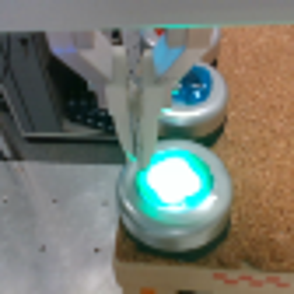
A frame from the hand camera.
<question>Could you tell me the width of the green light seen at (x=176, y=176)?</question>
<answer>Around 0.042 m</answer>
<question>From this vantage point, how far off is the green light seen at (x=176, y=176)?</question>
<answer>Around 0.212 m</answer>
